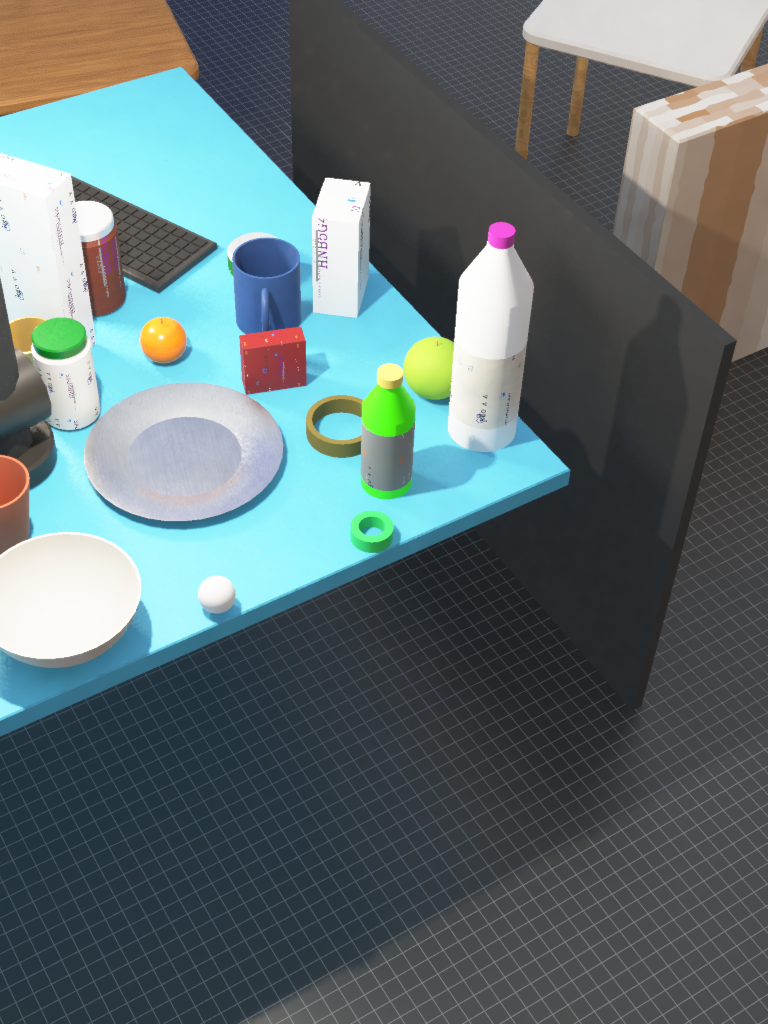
1. dist the jar near (66,372) to the plate near (183,451) (feet)?
0.6 feet
2. dist pixel (376,245) to pixel (371,37) (feet)?
1.3 feet
3. dist pixel (46,611) to pixel (296,277) (feet)?
1.9 feet
4. dist pixel (45,915) to pixel (455,367) (feet)?
3.3 feet
5. Which is closer to where the photo was taken from, pixel (376,245) or pixel (455,367)?
Pixel (455,367)
6. Say the depth of the jar near (66,372). Report lengths in feet.
5.9 feet
